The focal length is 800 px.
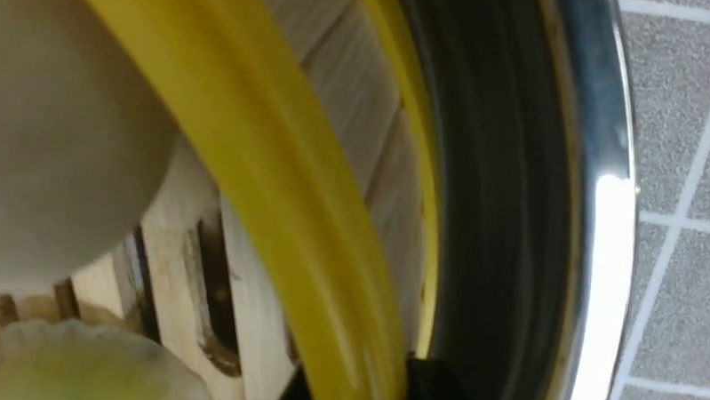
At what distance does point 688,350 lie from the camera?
23.6 centimetres

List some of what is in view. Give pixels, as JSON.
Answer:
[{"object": "steamer", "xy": [373, 87]}]

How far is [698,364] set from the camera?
0.781 feet

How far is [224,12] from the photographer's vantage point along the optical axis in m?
0.07

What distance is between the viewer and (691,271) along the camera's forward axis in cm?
22.4

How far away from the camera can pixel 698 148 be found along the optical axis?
208 mm

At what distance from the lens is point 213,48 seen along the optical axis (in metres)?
0.06

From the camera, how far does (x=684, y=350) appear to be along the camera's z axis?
0.775 ft
